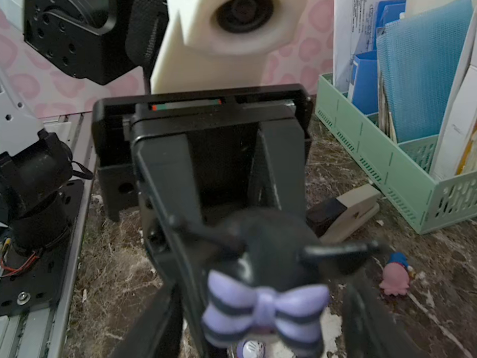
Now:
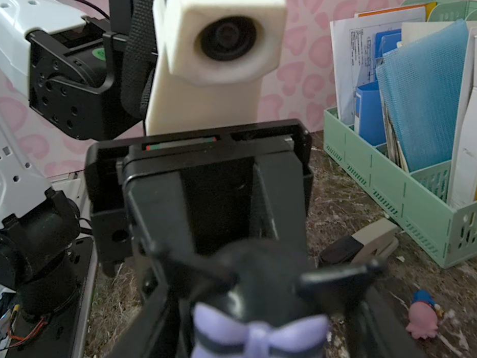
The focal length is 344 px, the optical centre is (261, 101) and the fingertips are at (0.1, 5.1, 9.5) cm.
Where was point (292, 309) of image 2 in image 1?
[295, 275]
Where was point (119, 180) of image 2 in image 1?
[126, 137]
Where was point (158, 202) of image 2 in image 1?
[166, 164]
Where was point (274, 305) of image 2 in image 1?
[279, 272]
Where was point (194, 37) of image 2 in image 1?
[211, 11]
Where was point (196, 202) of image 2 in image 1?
[201, 163]
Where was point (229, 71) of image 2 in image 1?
[243, 44]
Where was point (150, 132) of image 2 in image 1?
[156, 90]
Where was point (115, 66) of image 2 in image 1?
[119, 8]
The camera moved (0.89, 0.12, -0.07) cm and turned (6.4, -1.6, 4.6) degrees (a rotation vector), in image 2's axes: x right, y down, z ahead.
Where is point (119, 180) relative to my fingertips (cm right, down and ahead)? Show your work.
Same point in image 1: (126, 137)
Lens distortion: small
With the camera's turn undone = (126, 137) rotated by (-6.4, 1.6, -4.6) degrees = (139, 186)
Shift in x = 139 - 119 = 20 px
Pixels from centre = 139 - 261 = -122 px
Depth = (focal length × move right - pixels from centre × move ahead) / shift = (344 × 0.89 - (-122) × (-0.07)) / 20 = (306.16 - 8.54) / 20 = 297.62 / 20 = 14.9 cm
Right of the camera ≈ -6.1 cm
Down from the camera ≈ 3.2 cm
Offset = (right, down, depth) - fingertips = (-6.1, 3.2, 14.9) - (0.1, 5.1, 9.5) = (-6.2, -1.9, 5.4) cm
Between the fingers? no
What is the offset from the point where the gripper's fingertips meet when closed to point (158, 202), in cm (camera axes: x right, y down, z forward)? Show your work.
Same point in image 1: (166, 164)
Lens distortion: small
With the camera's turn undone = (166, 164) rotated by (-6.4, 1.6, -4.6) degrees = (181, 211)
Shift in x = 181 - 158 = 23 px
Pixels from centre = 181 - 261 = -80 px
Depth = (focal length × move right - pixels from centre × move ahead) / shift = (344 × 0.89 - (-80) × (-0.07)) / 23 = (306.16 - 5.6) / 23 = 300.56 / 23 = 13.1 cm
Right of the camera ≈ -3.9 cm
Down from the camera ≈ 3.6 cm
Offset = (right, down, depth) - fingertips = (-3.9, 3.6, 13.1) - (0.1, 5.1, 9.5) = (-4.0, -1.5, 3.6) cm
Between the fingers? no
